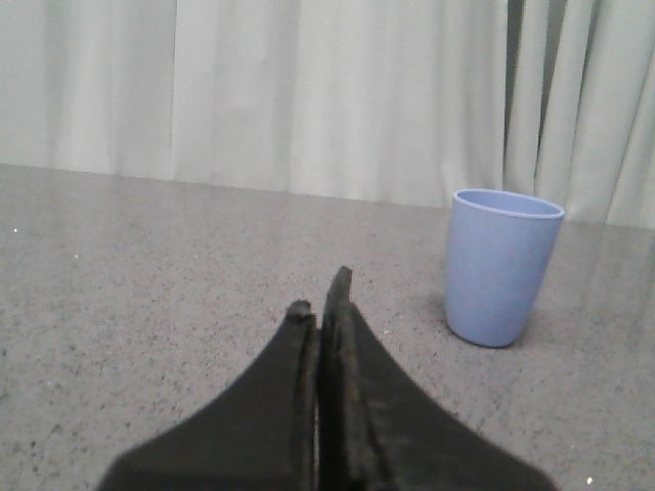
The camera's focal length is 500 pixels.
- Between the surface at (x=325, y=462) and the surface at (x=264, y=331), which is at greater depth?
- The surface at (x=264, y=331)
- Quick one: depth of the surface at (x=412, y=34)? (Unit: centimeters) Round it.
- Around 73 centimetres
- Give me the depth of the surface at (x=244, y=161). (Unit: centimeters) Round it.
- Around 78 centimetres
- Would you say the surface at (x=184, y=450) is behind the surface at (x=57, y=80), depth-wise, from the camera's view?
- No
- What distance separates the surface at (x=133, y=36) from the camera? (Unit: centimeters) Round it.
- Around 72 centimetres
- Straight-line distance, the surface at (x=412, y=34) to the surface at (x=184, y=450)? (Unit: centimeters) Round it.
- Around 75 centimetres
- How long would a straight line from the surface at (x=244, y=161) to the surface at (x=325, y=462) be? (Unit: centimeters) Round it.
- Around 72 centimetres
